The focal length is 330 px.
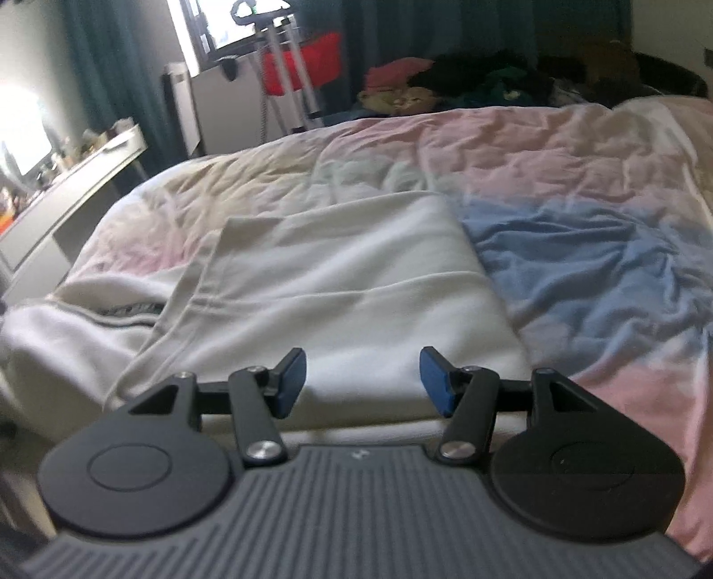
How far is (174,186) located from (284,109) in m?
0.696

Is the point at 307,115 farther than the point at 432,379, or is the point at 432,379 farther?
the point at 307,115

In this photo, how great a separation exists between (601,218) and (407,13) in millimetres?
1477

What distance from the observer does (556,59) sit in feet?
3.919

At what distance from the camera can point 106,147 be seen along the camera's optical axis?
1200 mm

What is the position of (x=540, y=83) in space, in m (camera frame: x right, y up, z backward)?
(0.694, 0.768, -0.997)

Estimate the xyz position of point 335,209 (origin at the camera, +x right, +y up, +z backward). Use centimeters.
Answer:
(-2.7, 6.7, -31.5)

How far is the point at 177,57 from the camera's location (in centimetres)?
136.5

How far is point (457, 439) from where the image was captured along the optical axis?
0.198 ft

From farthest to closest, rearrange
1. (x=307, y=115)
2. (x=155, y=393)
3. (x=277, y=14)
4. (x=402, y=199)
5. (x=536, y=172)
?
1. (x=307, y=115)
2. (x=277, y=14)
3. (x=536, y=172)
4. (x=402, y=199)
5. (x=155, y=393)

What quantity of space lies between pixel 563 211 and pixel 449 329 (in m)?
0.235

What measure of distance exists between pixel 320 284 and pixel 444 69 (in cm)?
127.0

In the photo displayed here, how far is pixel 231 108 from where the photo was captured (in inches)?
62.02

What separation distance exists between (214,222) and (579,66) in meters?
1.807

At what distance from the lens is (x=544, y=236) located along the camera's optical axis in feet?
0.946

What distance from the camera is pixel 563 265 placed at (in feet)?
0.851

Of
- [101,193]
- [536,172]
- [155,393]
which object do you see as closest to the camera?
[155,393]

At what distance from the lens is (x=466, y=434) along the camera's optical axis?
6.2 centimetres

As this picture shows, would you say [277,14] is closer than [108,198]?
Yes

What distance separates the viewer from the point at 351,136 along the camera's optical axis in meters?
0.527

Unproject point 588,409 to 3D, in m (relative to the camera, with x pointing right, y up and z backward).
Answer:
(0.057, -0.033, -0.066)

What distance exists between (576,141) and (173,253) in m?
0.629

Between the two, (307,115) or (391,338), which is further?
(307,115)
